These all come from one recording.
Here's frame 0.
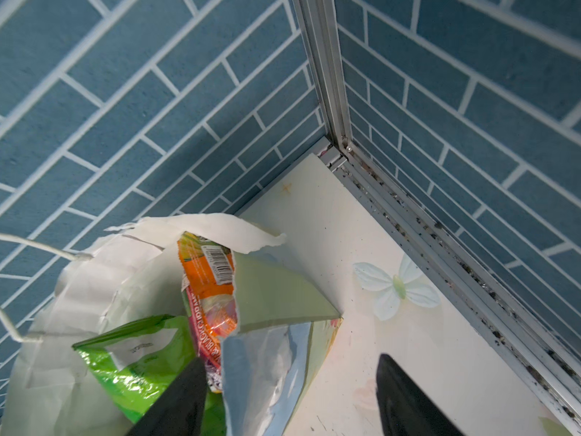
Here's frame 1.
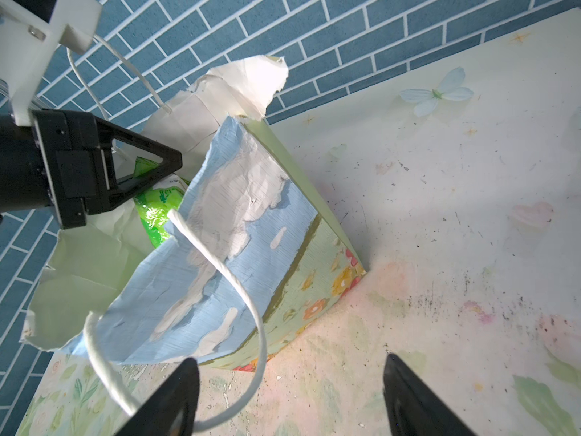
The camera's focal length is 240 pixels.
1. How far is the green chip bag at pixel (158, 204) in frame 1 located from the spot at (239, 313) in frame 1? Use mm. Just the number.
111
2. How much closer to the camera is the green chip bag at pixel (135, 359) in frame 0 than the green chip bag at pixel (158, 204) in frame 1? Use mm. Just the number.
32
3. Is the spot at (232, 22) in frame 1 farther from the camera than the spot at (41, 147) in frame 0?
yep
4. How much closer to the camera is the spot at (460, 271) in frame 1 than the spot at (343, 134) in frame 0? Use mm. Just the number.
149
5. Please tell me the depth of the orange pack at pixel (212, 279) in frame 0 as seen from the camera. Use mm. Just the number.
173
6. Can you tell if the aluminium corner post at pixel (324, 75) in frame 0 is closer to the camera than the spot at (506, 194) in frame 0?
nope
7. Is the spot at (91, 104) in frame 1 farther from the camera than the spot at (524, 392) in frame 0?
yep
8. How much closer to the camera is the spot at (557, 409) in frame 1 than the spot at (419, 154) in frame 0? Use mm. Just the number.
104
